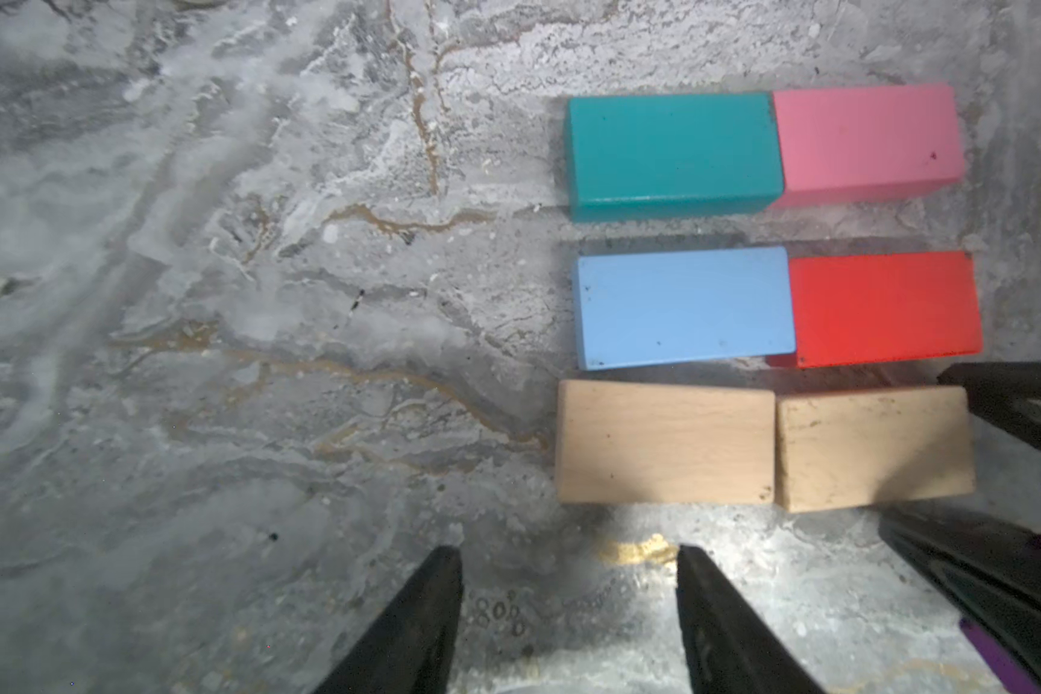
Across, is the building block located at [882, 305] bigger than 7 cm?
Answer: No
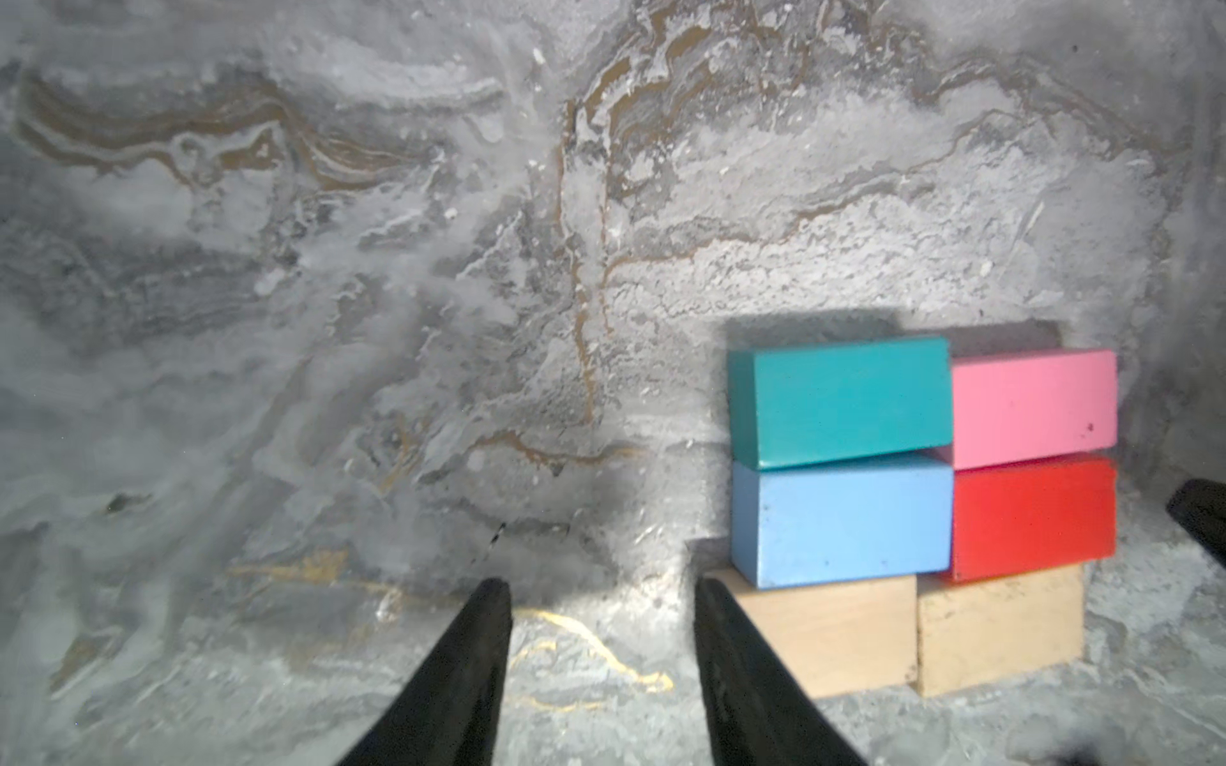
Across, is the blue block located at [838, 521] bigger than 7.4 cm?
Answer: No
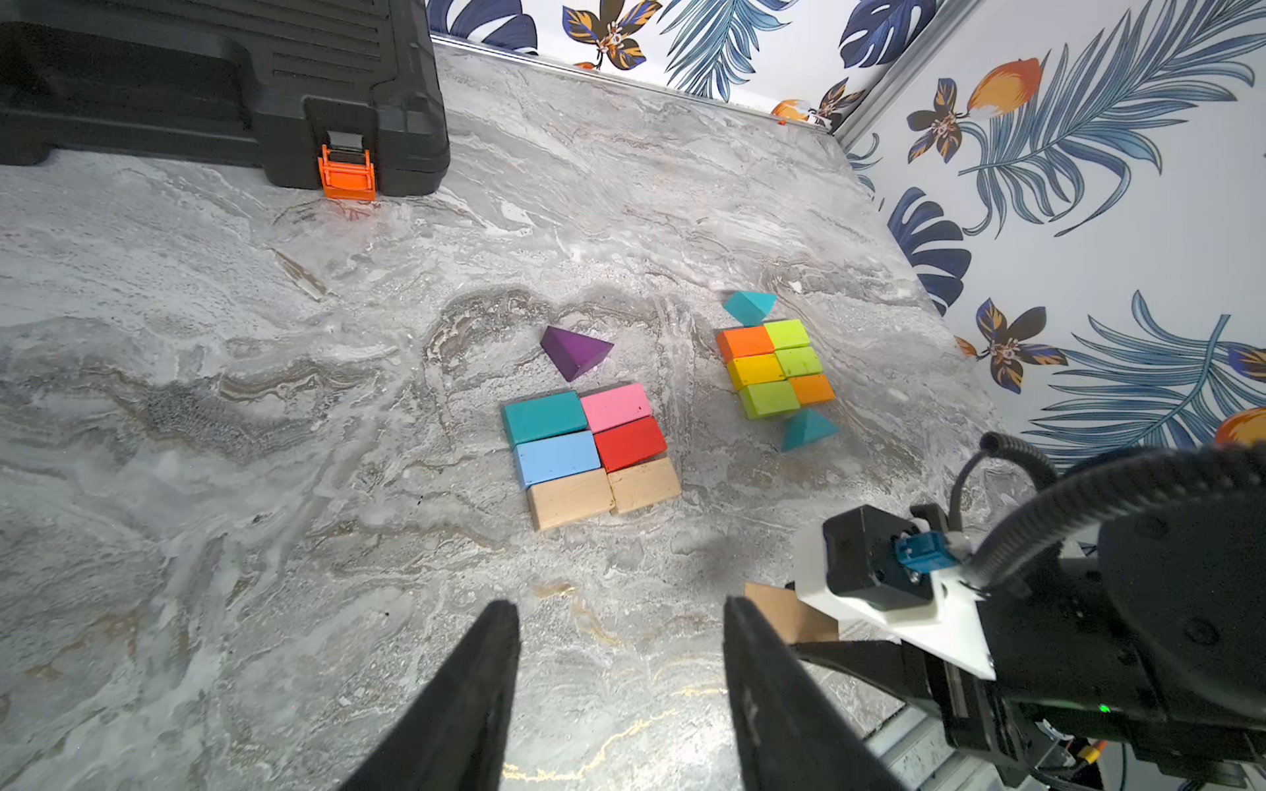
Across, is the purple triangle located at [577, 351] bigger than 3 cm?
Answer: Yes
